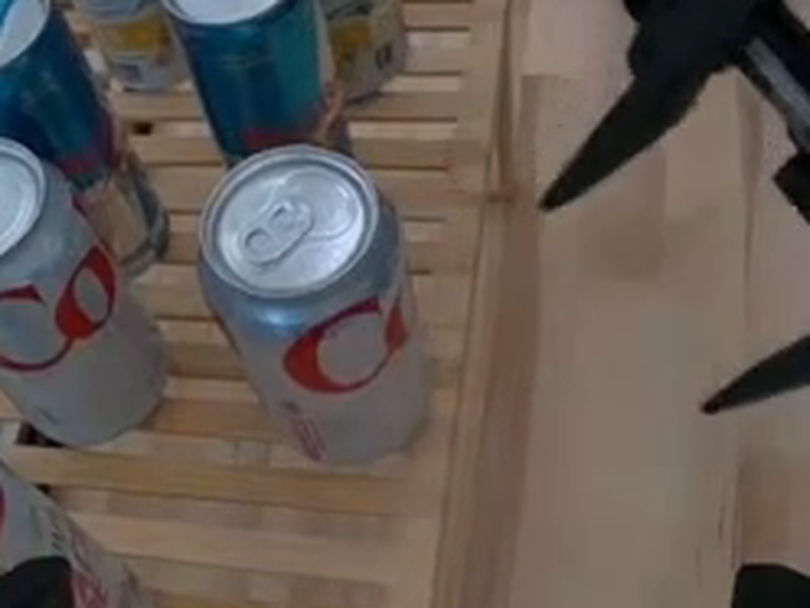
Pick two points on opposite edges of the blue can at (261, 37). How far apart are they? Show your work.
Real size: about 4.6 cm
Endpoints: (187, 55), (321, 23)
Size in the image = sqrt((321 - 187)^2 + (55 - 23)^2) = 138 px
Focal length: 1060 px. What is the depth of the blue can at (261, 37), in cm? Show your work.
Depth = focal length * real size / size in the image = 1060 * 4.6 / 138 = 35.3 cm
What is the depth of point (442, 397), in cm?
41.8
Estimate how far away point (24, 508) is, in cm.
28.7
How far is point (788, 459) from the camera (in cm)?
55.3
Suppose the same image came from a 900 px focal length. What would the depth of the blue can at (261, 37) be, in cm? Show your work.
Depth = focal length * real size / size in the image = 900 * 4.6 / 138 = 30.0 cm
